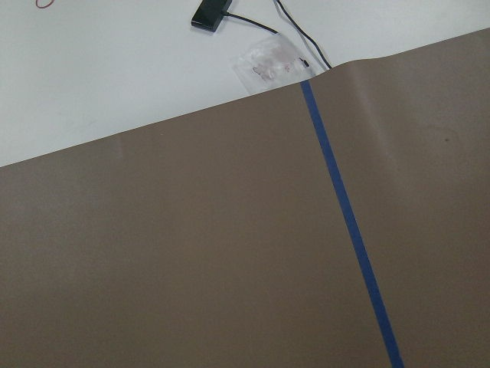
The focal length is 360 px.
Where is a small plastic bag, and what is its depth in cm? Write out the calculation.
Pixel: (272, 64)
Endpoints: (242, 81), (299, 52)
Size in pixels = √((299 − 242)² + (81 − 52)²) = 64 px
Real size ≈ 10.0 cm
Distance from the camera = focal length × real size ÷ size in pixels = 360 × 10.0 ÷ 64 = 56.2 cm
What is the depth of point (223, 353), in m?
0.34
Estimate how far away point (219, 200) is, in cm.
39.2
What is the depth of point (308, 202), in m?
0.38
